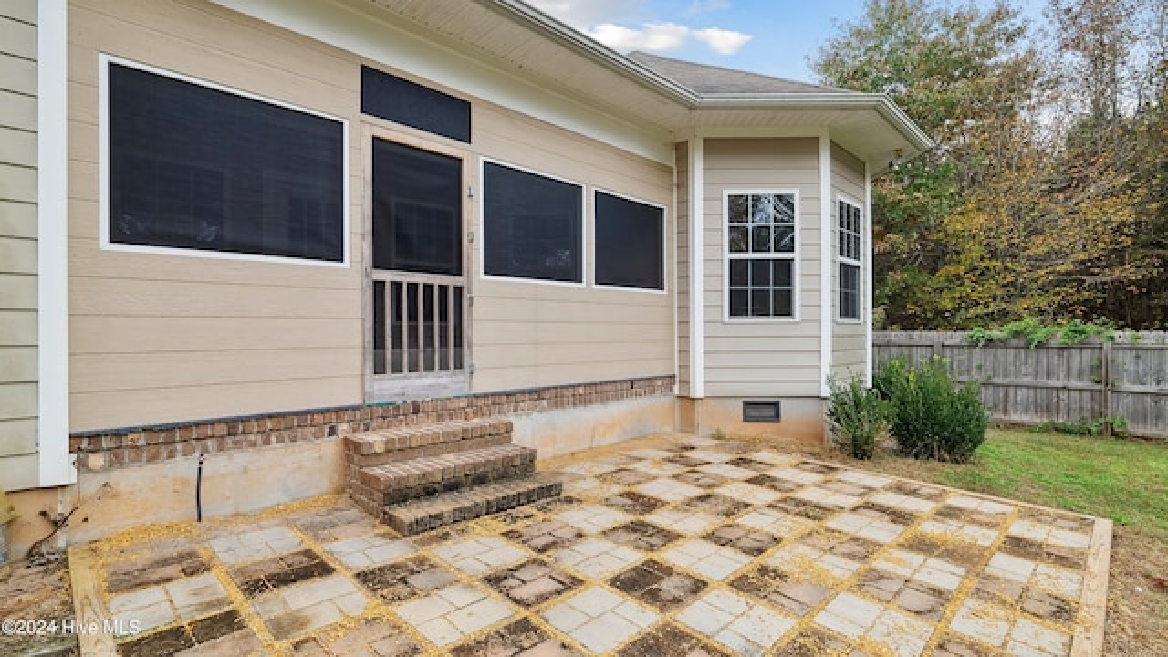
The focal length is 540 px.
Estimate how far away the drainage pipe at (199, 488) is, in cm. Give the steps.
Edge pixels: (200, 453), (198, 523)
Real span ≈ 38.8 cm
Span in pixels = √((200 - 198)² + (523 - 453)²) = 70 px
Distance = focal length · real span / span in pixels = 540 · 38.8 / 70 = 299.3 cm
